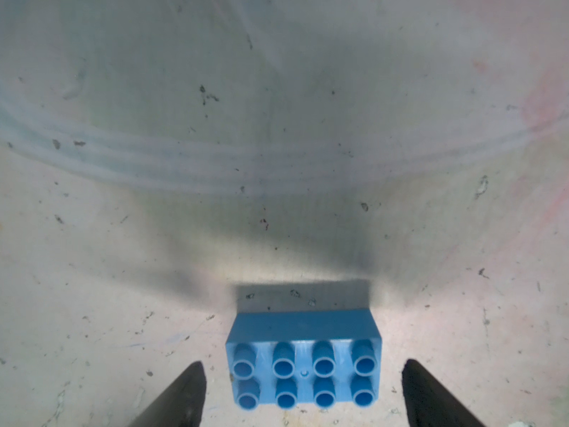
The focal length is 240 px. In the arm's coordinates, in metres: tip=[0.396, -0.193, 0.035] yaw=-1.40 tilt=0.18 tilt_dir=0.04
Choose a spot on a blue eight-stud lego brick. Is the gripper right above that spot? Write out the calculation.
Blue eight-stud lego brick: at (304, 369)
Where the gripper would land: (303, 353)
Gap right in the picture ≈ 0.001 m
Gap up in the picture ≈ -0.008 m
Picture right, in the arm's axes = (cos(yaw), sin(yaw)) = (cos(-1.40), sin(-1.40)) = (0.170, -0.985)
Picture up, in the arm's axes = (-sin(yaw), cos(yaw)) = (0.985, 0.170)
Move = gap right × picture right + gap up × picture up = 0.001 × (0.170, -0.985) + (-0.008) × (0.985, 0.170) = (-0.008, -0.002) m
New position = tip + move = (0.396, -0.193) + (-0.008, -0.002) = (0.388, -0.195) m
Length of the move = √((-0.008)² + (-0.002)²) = 0.008 m
Lined up (within 0.02 m)? 0.008 < 0.02, so yes
